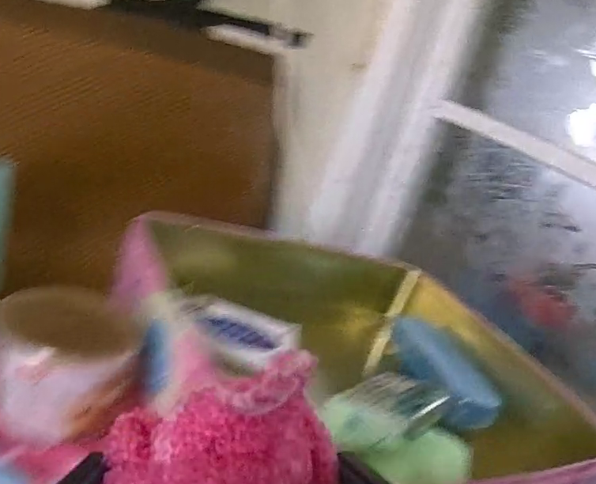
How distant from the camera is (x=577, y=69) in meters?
0.561

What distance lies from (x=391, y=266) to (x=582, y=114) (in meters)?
0.263

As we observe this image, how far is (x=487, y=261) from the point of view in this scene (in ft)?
2.076

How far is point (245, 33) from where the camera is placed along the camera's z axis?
0.560 metres

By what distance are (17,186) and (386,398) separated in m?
0.330

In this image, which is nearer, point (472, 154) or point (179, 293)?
point (179, 293)

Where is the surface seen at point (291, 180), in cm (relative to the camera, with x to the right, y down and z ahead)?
(-0.7, -7.1, 68.3)

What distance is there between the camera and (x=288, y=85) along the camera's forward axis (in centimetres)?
61.7

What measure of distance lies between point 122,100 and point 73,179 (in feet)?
0.260

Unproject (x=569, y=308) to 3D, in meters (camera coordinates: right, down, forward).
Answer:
(0.281, 0.060, 0.560)

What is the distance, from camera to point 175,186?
1.792ft

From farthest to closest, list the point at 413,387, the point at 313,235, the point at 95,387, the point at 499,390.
the point at 313,235 → the point at 499,390 → the point at 413,387 → the point at 95,387

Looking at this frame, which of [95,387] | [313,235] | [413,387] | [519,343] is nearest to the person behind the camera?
[95,387]

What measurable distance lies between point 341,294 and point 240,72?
23.6 cm

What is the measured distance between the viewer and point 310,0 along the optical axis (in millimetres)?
606

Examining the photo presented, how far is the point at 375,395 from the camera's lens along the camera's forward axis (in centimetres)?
36.2

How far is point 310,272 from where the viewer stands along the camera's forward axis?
0.546m

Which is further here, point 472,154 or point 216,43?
point 472,154

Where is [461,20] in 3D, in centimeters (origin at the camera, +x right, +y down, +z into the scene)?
(19.7, -26.7, 65.0)

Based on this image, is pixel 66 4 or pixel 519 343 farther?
pixel 519 343

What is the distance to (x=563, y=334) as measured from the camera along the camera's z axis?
0.561 metres

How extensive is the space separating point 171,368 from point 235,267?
0.674 ft
